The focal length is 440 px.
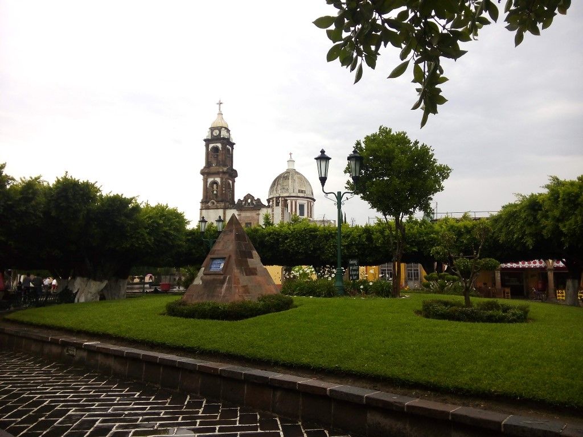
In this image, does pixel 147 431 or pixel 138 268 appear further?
pixel 138 268

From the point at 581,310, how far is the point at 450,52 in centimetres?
1182

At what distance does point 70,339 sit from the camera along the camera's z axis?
10117 millimetres

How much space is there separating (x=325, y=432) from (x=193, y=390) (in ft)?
9.03

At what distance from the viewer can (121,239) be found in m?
19.5

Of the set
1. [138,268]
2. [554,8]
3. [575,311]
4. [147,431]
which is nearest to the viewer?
[554,8]

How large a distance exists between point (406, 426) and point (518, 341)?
3039 millimetres

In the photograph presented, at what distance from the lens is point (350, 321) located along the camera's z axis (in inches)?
365

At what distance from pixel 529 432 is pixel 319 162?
1052 centimetres

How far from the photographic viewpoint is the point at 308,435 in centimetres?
534

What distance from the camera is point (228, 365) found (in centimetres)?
732

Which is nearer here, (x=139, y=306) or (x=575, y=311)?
(x=575, y=311)

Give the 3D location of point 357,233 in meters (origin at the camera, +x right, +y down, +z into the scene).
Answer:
(3.93, 0.90, 26.33)

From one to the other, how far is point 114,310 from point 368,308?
307 inches

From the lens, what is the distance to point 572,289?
67.2ft

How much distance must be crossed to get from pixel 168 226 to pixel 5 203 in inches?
360

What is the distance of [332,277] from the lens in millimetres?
25812

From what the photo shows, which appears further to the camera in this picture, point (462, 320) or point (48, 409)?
point (462, 320)

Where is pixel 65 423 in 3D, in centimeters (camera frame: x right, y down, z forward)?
(-295, 266, 573)

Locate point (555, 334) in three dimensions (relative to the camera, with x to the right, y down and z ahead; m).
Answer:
(4.60, 2.02, 7.66)

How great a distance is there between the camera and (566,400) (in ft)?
15.8

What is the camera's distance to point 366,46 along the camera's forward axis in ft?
11.5

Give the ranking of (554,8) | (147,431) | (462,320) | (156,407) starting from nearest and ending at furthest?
(554,8)
(147,431)
(156,407)
(462,320)
